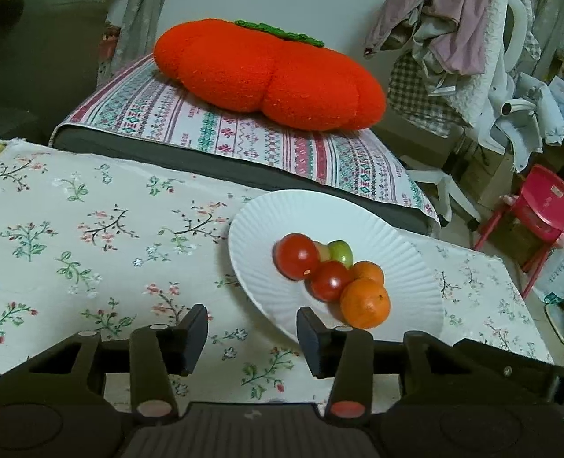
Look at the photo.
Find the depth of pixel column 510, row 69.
89.2 cm
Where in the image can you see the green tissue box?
Not in frame
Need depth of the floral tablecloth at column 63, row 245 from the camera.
23.0 cm
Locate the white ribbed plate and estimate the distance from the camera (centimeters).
column 350, row 219, 36.0 cm
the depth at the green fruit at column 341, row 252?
31.3 cm
